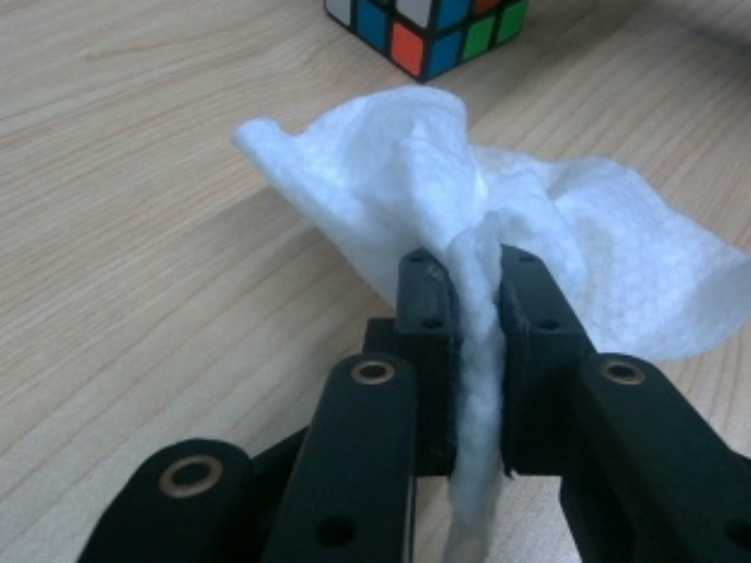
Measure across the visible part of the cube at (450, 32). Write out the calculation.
Real size ≈ 6.6 cm
Edge pixels: (353, 32), (517, 32)
Apparent size = 517 - 353 = 164 px
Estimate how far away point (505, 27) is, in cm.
20.3
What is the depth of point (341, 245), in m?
0.11
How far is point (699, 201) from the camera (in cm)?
17.3
